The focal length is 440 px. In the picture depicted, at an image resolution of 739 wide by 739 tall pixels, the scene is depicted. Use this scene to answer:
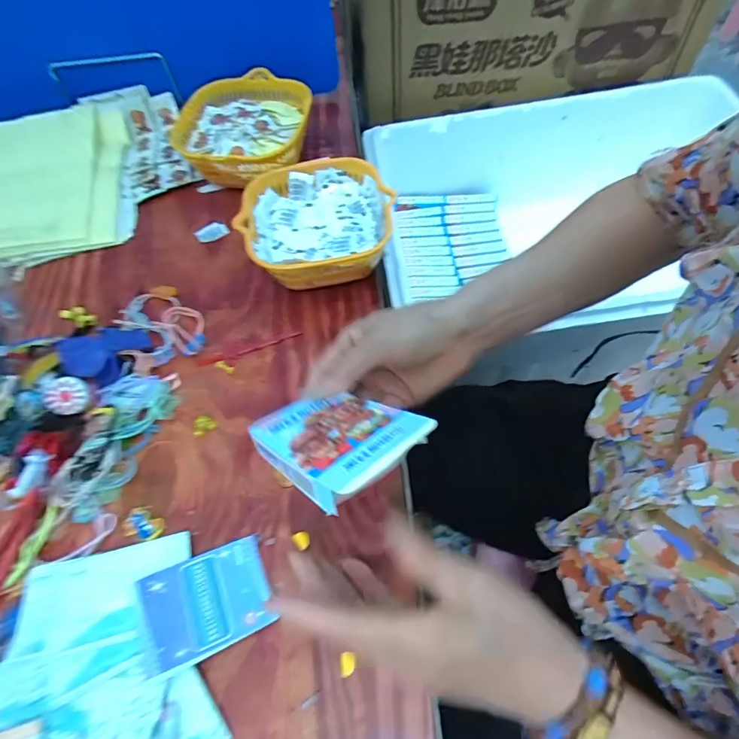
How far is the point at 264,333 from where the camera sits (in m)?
0.425

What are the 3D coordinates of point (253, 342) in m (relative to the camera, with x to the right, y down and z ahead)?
(-0.111, -0.026, 0.421)

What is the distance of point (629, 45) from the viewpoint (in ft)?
2.200

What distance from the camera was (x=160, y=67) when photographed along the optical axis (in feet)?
1.831

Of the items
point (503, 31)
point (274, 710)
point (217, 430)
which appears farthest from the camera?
point (503, 31)

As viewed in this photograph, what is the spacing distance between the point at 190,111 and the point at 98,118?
12.2 cm

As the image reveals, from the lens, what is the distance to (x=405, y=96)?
27.50 inches

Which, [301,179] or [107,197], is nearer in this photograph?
[301,179]

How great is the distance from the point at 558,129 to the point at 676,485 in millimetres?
679

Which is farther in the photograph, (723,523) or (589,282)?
(589,282)

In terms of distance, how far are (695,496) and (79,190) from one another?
2.101 ft

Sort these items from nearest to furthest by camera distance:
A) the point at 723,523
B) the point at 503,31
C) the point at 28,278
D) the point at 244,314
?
the point at 723,523, the point at 244,314, the point at 28,278, the point at 503,31

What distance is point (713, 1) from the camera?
25.16 inches

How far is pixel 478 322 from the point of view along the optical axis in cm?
31.0

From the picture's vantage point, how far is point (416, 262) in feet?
2.415

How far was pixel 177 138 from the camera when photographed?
1.816ft

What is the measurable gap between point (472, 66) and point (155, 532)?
0.745m

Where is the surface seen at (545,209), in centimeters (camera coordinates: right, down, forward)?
(32.6, -29.6, 81.4)

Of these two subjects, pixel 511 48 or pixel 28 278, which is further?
pixel 511 48

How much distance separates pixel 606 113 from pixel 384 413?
72.6cm

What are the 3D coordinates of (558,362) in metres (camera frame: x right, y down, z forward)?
(0.239, -0.009, 0.557)

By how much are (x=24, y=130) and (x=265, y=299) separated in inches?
14.24

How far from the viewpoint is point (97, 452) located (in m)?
0.365
